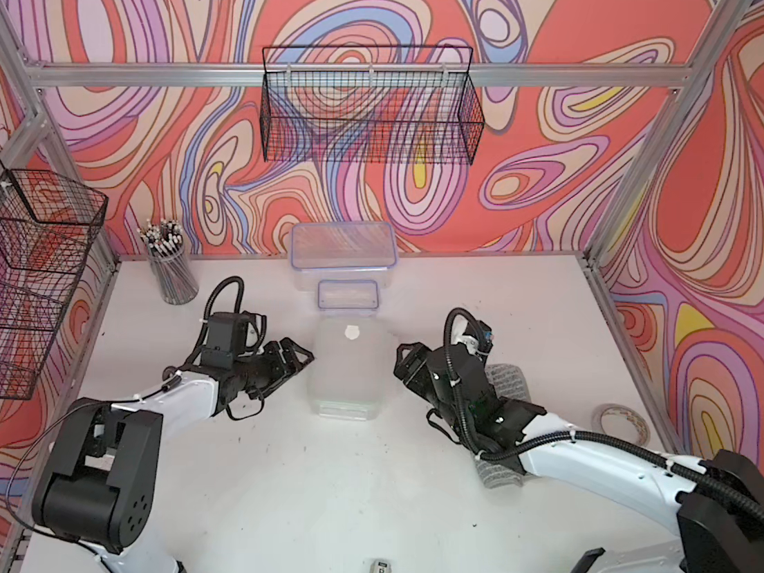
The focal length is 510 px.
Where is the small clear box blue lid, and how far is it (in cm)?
(328, 294), 113.6 cm
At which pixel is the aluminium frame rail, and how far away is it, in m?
(260, 74), 0.878 m
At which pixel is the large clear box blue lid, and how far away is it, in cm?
(319, 251), 126.2 cm
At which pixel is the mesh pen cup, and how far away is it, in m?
(178, 283), 1.092 m
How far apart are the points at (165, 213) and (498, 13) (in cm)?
78.5
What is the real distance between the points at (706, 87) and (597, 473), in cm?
78.6
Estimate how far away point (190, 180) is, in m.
1.11
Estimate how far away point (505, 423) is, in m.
0.62
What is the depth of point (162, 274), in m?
1.06
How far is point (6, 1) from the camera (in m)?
0.82
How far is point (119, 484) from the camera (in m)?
0.47
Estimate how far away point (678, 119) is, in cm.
95.7
